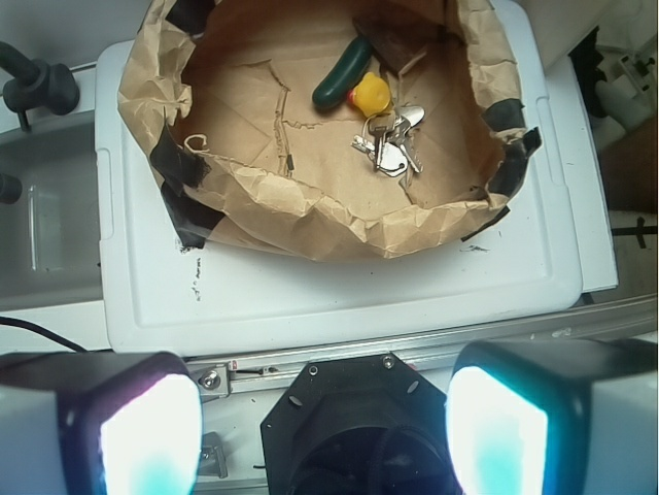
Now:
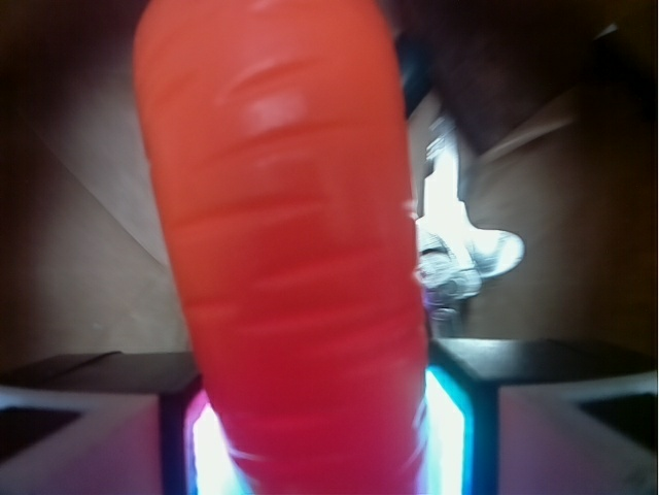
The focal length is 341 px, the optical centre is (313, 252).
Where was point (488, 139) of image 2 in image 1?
[403, 67]
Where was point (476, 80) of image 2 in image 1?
[393, 45]
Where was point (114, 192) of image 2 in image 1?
[247, 107]
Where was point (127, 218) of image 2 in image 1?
[253, 118]
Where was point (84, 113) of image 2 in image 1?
[232, 77]
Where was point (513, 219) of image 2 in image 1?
[422, 98]
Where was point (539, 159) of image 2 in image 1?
[428, 73]
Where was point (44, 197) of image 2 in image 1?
[213, 113]
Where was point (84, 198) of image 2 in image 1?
[233, 111]
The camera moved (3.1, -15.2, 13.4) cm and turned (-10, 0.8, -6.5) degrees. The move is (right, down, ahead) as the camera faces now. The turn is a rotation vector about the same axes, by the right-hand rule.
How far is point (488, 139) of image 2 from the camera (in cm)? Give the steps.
Same point in image 1: (403, 67)
Lens distortion: small
Without the rotation = (403, 67) rotated by (10, -0.8, 6.5) degrees = (435, -5)
Shift in y = -5 - 139 = -144 px
Pixels from centre = -5 - 252 = -257 px
Depth = (focal length * move down - pixels from centre * move ahead) / shift = (341 * (-15.2) - (-257) * 13.4) / (-144) = (-5183.2 - (-3443.8)) / (-144) = -1739.4 / (-144) = 12.1 cm
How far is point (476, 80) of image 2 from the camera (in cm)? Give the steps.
Same point in image 1: (393, 45)
Lens distortion: too large to triangulate
Depth ≈ 10.8 cm
